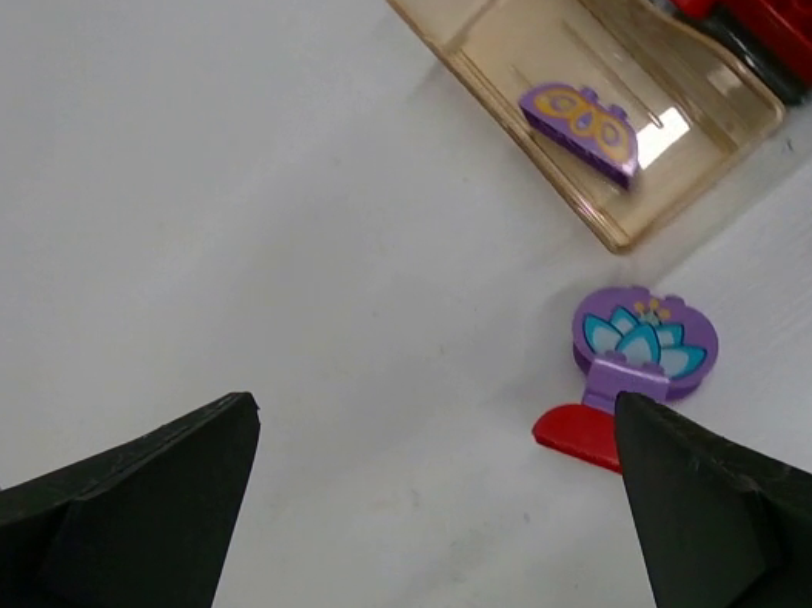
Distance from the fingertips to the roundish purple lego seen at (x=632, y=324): 146 millimeters.
